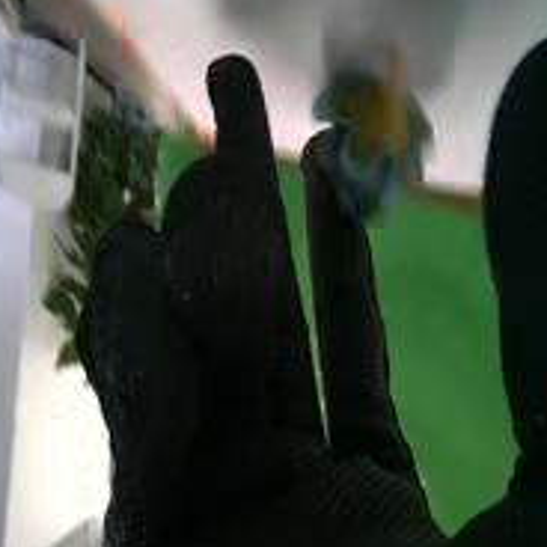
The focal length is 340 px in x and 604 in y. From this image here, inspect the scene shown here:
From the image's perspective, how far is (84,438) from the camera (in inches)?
113.92

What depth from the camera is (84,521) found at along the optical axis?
9.751ft

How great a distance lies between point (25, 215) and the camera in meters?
2.363

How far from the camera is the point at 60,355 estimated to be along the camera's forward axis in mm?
2630

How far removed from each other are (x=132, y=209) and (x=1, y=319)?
1.005 metres

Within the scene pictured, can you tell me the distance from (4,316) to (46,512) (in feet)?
3.090

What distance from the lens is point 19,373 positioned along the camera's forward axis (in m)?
2.345

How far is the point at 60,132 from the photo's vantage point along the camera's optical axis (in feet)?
7.814

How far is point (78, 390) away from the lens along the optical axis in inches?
110.61

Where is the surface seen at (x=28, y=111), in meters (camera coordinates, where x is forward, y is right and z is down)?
(2.280, -1.703, -0.634)

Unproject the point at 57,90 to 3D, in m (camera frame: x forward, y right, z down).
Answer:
(2.315, -1.516, -0.724)

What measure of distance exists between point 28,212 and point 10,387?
2.359 feet

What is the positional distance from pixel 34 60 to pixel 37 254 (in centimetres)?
76.3

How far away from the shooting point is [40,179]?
2.305 m

